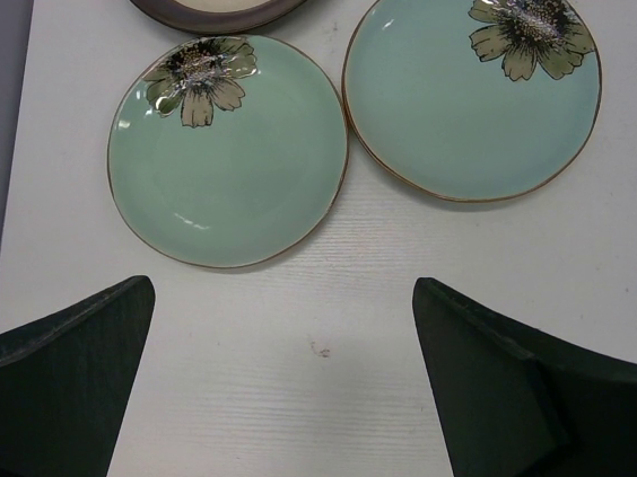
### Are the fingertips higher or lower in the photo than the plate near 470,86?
lower

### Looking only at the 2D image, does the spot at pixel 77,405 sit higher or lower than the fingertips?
lower

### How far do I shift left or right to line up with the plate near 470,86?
right by 14.4 cm

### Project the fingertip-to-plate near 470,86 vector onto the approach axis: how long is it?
24.0 cm

